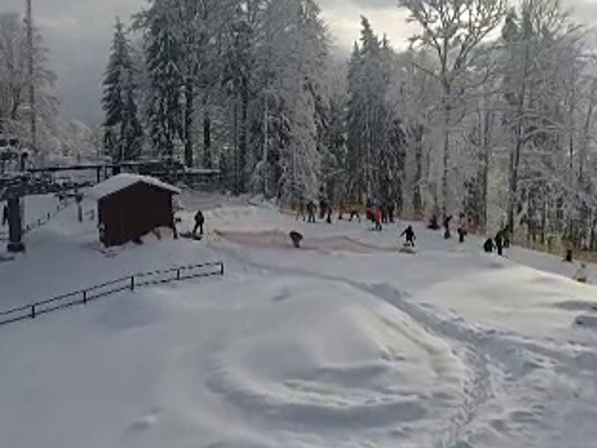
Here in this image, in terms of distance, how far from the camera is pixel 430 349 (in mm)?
22102

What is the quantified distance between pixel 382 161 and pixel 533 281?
4062cm

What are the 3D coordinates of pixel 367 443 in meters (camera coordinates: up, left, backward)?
(-4.69, -1.45, -17.00)

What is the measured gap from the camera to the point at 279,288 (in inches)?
1066

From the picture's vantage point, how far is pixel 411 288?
27.8 m

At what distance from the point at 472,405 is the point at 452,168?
29816 mm

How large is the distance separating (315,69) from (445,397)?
1464 inches

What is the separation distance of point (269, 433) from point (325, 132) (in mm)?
47845

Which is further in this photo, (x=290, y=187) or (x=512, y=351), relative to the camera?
(x=290, y=187)

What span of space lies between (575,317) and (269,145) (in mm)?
30660

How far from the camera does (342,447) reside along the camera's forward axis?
1682 centimetres

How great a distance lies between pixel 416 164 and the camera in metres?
63.7

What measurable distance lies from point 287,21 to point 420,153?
1485 centimetres

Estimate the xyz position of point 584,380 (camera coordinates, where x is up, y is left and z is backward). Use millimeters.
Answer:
(-3814, -6960, -19863)

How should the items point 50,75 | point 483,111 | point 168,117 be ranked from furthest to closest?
1. point 50,75
2. point 168,117
3. point 483,111

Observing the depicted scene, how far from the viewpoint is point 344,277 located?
1160 inches

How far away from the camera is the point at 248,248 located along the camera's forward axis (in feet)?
111

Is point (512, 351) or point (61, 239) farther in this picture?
point (61, 239)

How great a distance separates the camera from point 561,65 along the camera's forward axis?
162ft

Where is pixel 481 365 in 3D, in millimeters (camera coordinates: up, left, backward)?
(-3694, -4772, -21064)

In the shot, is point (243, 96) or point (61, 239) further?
point (243, 96)

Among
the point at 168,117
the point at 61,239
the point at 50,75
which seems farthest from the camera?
the point at 50,75

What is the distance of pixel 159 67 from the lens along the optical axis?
54270 millimetres
